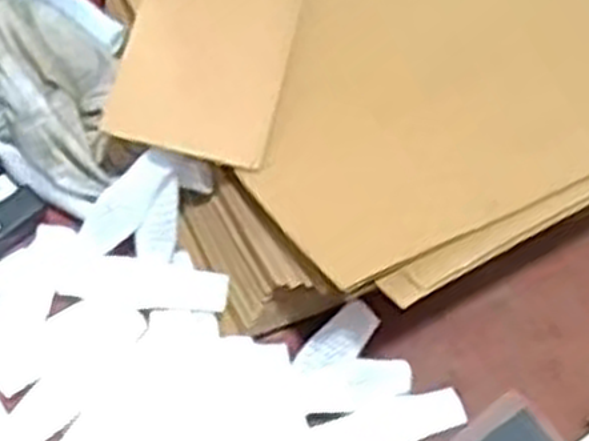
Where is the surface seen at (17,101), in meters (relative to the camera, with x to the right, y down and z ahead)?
(-0.147, -0.063, 0.545)

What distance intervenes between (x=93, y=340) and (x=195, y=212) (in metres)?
0.09

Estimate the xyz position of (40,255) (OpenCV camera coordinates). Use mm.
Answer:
(-137, 18, 548)

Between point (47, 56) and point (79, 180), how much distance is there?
74 mm

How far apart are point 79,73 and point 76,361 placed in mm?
167

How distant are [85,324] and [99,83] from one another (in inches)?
5.28

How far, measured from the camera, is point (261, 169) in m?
0.50

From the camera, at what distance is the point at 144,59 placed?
0.51 m

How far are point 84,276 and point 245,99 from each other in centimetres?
12.8

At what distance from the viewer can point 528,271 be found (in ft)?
1.97

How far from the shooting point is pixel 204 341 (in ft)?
1.76

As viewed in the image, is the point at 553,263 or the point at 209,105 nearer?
the point at 209,105

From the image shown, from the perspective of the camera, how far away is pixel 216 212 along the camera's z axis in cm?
55.9

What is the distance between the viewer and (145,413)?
521mm

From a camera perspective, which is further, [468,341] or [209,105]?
[468,341]

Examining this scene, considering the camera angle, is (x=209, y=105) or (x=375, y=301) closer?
(x=209, y=105)

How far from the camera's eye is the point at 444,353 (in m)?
0.57

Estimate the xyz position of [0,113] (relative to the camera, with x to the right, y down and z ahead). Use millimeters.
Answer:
(-160, -58, 554)

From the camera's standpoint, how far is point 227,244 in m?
0.55

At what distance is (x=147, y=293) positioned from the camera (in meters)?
0.54

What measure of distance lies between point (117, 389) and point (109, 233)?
82 mm
